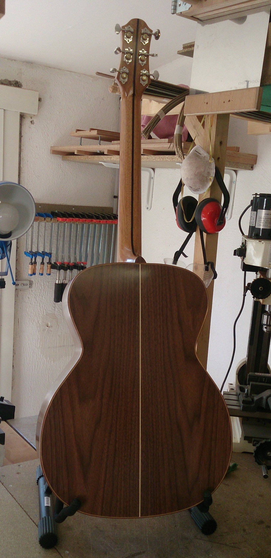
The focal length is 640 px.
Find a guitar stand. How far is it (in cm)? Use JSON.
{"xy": [49, 512], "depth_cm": 142.9}
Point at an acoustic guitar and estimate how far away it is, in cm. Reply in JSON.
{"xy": [133, 364], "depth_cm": 135.9}
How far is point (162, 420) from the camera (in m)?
1.363
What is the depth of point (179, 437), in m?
1.369
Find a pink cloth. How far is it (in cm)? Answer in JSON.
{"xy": [166, 125], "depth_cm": 224.2}
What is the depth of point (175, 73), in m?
2.818
